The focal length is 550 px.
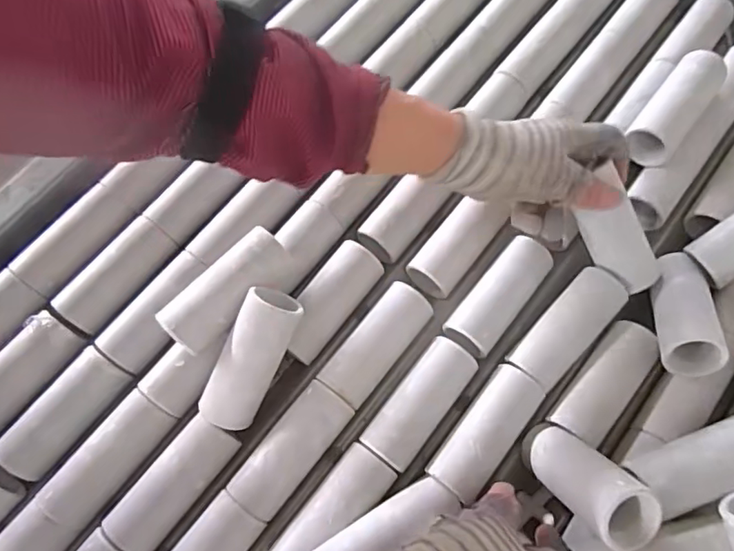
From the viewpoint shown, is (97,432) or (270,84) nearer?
(270,84)

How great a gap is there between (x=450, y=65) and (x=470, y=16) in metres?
0.074

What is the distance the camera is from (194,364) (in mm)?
410

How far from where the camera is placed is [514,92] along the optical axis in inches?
20.00

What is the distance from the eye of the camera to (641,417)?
38.3 centimetres

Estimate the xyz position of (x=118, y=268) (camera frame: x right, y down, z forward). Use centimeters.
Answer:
(-20.1, -0.5, 45.8)

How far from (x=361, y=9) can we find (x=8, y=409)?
0.454 metres

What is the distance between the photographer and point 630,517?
1.033 ft

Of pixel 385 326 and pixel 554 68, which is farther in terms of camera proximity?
pixel 554 68

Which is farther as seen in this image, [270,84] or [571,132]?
[571,132]

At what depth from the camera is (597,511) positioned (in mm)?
305

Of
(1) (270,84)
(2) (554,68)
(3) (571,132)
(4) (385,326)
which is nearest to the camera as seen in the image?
(1) (270,84)

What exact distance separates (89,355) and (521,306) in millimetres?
337

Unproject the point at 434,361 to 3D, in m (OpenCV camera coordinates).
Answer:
(0.051, 0.065, 0.405)

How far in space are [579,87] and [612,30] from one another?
7.5 cm

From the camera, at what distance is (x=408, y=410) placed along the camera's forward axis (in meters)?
0.389

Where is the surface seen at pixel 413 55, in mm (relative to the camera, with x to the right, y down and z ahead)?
(45, -205, 528)

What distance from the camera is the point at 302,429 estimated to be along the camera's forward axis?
1.285ft

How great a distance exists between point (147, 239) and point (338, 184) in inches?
6.44

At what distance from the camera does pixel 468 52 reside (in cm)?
50.9

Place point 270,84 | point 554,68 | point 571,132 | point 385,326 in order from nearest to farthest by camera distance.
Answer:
point 270,84 → point 571,132 → point 385,326 → point 554,68

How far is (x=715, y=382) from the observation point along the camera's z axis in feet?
1.264

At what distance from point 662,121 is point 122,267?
1.490 feet
